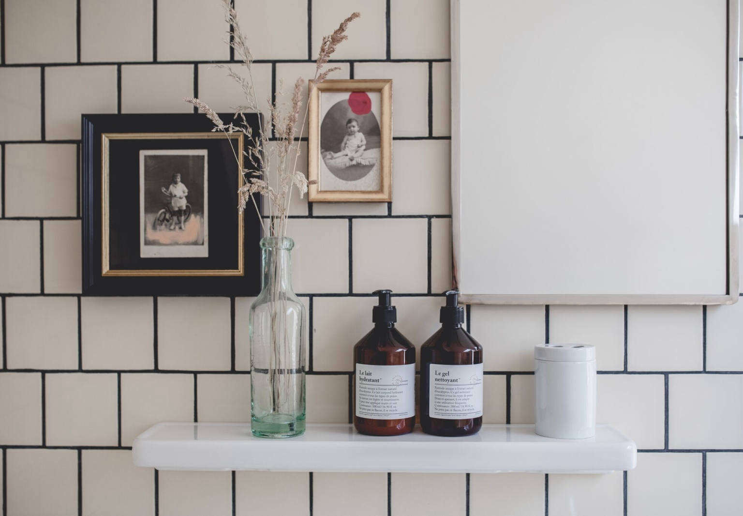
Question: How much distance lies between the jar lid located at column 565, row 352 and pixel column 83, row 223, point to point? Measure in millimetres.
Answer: 662mm

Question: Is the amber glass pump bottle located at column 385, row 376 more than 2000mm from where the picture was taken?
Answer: no

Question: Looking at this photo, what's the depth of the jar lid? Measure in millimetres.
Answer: 834mm

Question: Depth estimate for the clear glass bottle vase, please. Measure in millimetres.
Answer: 837mm

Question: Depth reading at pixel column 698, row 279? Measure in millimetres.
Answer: 903mm

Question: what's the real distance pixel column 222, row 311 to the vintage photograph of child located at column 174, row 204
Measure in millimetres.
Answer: 161mm

